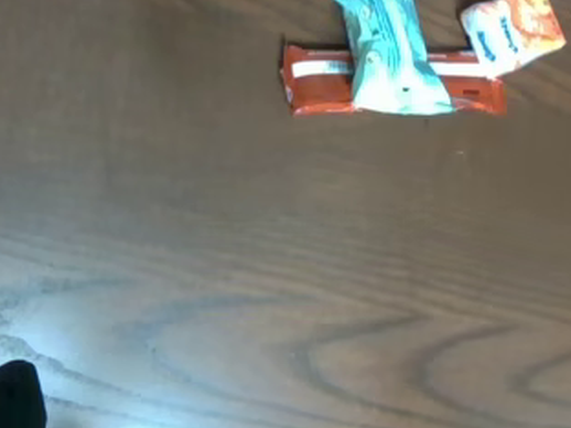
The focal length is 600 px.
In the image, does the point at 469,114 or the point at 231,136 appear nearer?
the point at 231,136

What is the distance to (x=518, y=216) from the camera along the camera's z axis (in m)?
0.47

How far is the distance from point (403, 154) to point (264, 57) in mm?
125

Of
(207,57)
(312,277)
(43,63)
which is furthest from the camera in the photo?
(312,277)

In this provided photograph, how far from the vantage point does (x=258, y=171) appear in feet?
1.35

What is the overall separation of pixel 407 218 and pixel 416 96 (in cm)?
10.3

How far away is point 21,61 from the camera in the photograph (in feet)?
1.21

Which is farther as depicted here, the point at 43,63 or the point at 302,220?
the point at 302,220

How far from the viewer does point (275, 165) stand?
414 mm

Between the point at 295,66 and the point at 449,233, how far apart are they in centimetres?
17.5

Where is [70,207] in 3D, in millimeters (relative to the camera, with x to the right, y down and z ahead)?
(-134, -4, 382)

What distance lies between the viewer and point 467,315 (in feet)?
1.52

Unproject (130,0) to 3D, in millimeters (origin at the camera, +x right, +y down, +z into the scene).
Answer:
(-99, -137, 382)

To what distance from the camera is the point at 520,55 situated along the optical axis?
16.62 inches

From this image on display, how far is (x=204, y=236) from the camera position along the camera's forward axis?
0.41 metres

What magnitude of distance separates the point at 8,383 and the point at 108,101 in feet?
1.02

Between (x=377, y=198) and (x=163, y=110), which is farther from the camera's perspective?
(x=377, y=198)

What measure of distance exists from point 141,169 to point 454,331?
0.26 m

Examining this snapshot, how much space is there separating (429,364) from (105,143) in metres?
0.29

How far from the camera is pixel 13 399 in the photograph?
0.10m

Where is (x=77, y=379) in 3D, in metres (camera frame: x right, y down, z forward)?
(-0.131, 0.105, 0.390)

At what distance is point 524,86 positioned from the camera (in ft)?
1.52

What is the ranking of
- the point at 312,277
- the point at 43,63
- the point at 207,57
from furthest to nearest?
1. the point at 312,277
2. the point at 207,57
3. the point at 43,63
